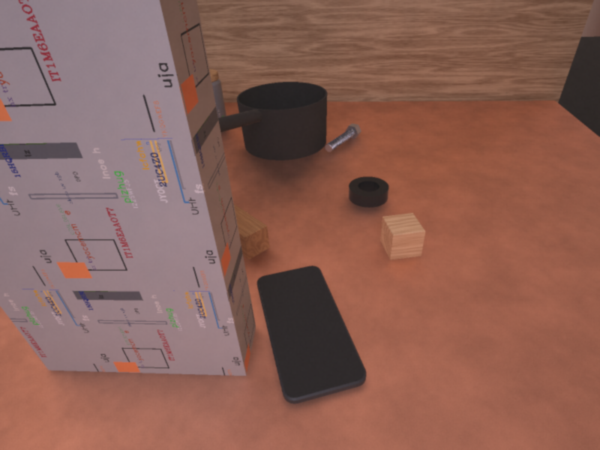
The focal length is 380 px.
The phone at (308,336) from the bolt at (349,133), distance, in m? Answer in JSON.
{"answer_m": 0.480}
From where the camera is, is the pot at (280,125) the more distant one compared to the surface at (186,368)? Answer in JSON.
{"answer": true}
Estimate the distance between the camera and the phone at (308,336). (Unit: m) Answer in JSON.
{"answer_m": 0.372}
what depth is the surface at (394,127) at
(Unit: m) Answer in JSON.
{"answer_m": 0.801}
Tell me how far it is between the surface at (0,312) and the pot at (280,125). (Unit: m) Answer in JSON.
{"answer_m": 0.471}
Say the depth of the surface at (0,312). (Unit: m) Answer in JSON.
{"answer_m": 0.430}
